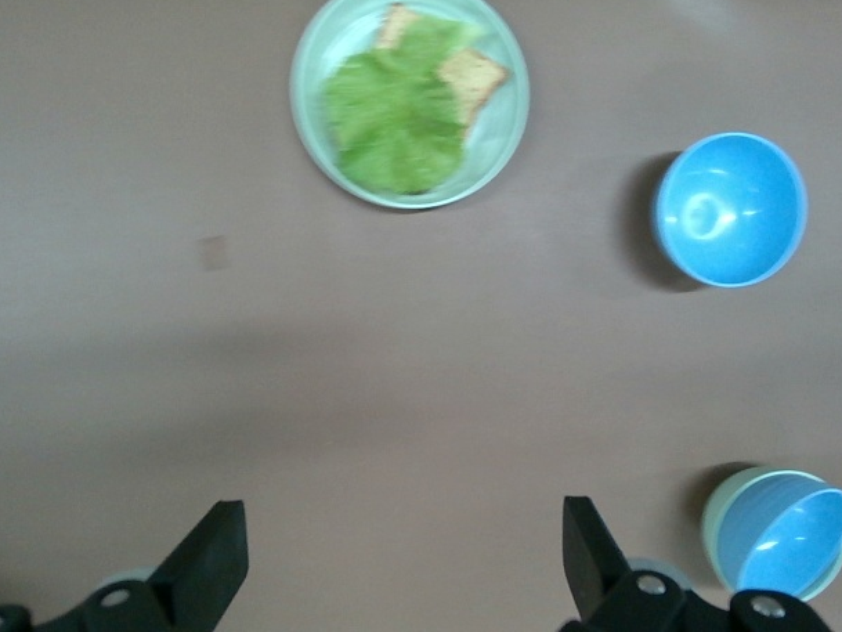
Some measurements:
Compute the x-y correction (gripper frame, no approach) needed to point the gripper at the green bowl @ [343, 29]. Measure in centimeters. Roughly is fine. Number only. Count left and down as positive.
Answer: (7, -27)
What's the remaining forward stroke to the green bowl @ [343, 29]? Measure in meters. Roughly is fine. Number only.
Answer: 0.32
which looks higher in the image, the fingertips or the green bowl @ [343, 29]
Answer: the green bowl @ [343, 29]
